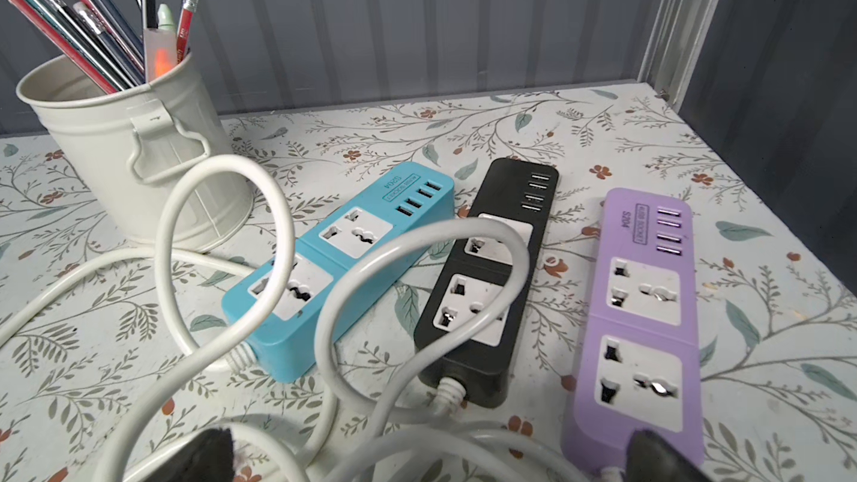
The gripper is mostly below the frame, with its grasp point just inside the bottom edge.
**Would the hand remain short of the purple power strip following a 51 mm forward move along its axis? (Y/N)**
Y

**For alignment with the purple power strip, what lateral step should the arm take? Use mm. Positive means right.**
98

